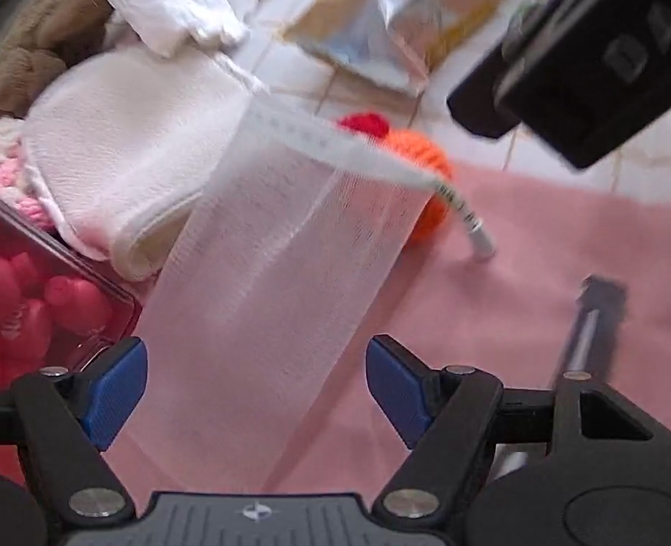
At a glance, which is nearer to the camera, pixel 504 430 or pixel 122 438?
pixel 504 430

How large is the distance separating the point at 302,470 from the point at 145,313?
0.094 meters

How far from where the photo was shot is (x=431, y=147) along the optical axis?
0.646ft

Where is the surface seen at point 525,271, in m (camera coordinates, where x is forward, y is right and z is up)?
(0.195, 0.072, -0.001)

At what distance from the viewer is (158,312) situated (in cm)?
21.5

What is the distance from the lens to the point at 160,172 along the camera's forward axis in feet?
0.739

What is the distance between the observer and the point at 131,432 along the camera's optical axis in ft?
0.684

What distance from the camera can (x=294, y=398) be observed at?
7.80 inches

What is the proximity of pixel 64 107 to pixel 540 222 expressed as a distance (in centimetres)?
24.2

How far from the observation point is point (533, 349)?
7.18 inches

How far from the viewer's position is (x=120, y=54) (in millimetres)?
266

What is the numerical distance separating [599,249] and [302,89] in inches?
6.43

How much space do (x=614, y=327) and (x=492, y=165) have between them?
85 mm

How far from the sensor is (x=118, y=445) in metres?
0.207

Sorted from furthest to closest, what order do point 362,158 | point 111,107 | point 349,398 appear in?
point 111,107 → point 349,398 → point 362,158

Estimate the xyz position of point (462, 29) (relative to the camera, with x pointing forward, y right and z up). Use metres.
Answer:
(0.238, 0.065, 0.116)

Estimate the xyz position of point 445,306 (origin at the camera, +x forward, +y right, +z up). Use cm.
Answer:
(19.8, 4.1, -1.3)

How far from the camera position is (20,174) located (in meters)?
0.246

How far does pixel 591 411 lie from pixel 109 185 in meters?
0.219

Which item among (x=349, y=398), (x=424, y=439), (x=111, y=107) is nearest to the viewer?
(x=424, y=439)

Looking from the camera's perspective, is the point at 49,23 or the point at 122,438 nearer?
the point at 122,438

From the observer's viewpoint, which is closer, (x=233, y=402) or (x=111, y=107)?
(x=233, y=402)

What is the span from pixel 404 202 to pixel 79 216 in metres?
0.152
